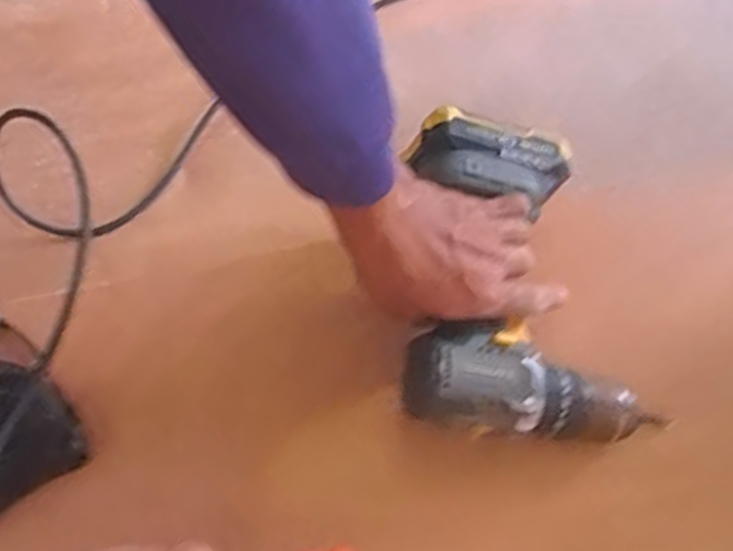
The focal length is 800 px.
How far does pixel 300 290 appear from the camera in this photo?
0.604 metres

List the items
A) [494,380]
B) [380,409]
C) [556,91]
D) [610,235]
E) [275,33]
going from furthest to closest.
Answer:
[556,91] > [610,235] > [380,409] > [494,380] > [275,33]

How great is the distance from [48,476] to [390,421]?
0.220m

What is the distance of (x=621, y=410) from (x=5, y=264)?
46.2cm

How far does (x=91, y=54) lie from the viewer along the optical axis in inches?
30.77

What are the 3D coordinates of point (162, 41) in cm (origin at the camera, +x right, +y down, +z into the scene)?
(-20.8, -23.9, 81.5)

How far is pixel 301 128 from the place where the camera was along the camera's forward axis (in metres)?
0.351

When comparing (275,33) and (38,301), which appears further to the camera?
(38,301)

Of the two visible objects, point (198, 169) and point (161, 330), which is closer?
point (161, 330)

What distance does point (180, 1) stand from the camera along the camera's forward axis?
0.970 feet

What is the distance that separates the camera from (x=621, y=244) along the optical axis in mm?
635

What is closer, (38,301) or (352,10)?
(352,10)

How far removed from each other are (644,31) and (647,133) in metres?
0.141

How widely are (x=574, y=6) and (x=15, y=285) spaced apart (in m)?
0.579

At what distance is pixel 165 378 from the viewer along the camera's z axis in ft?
1.881

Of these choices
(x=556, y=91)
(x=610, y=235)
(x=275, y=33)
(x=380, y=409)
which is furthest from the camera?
(x=556, y=91)

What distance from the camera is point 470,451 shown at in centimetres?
54.0

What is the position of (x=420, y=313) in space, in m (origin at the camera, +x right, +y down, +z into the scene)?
(0.033, 0.023, 0.490)

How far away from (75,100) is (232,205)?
0.191 m

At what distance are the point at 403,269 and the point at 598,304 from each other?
20.7 centimetres

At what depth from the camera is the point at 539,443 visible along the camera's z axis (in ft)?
1.764

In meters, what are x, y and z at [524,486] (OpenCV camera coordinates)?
(0.105, 0.139, 0.531)

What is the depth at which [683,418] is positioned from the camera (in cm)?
54.9
